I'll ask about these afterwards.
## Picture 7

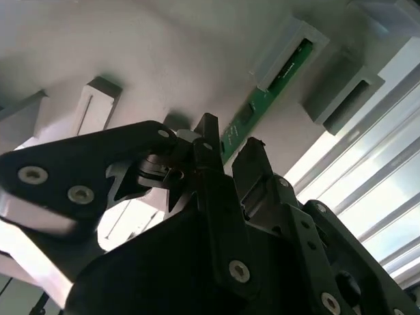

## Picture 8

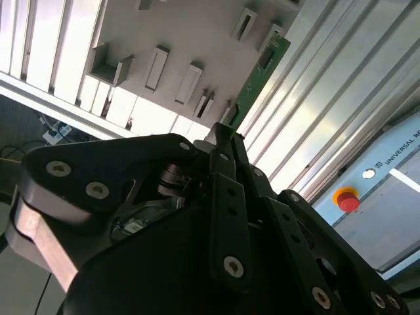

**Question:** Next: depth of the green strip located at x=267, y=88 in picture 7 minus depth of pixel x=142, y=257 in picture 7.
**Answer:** 7.2 cm

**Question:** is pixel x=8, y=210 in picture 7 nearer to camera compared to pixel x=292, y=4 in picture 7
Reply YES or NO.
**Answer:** YES

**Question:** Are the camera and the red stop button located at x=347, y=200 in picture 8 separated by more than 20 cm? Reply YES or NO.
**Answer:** YES

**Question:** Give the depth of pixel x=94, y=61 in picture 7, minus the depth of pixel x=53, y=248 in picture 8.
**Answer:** 8.3 cm

